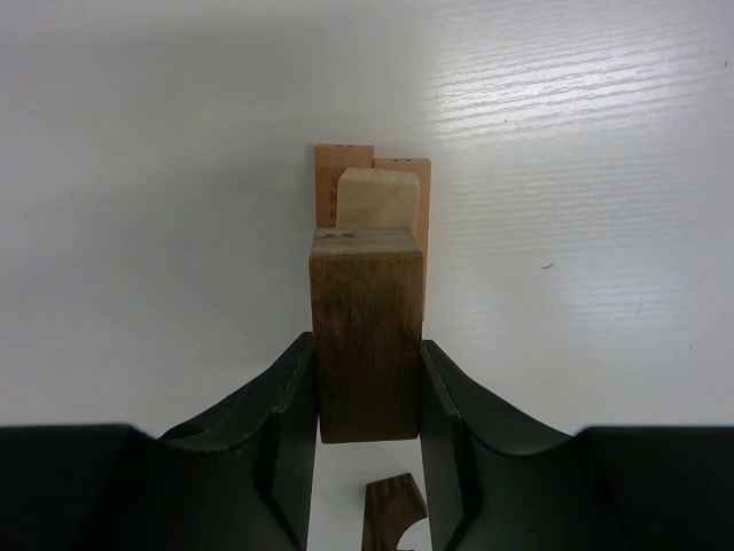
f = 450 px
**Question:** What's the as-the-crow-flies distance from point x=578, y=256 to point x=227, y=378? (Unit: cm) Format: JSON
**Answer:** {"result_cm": 19.5}

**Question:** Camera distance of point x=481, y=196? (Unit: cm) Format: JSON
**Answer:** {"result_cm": 20.7}

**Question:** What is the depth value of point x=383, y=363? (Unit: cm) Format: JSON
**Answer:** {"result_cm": 12.7}

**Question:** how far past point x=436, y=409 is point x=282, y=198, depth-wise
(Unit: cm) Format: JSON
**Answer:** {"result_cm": 11.3}

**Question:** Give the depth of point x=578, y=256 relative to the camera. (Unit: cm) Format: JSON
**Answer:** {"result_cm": 21.5}

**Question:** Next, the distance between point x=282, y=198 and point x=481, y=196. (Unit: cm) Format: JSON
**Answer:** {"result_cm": 9.2}

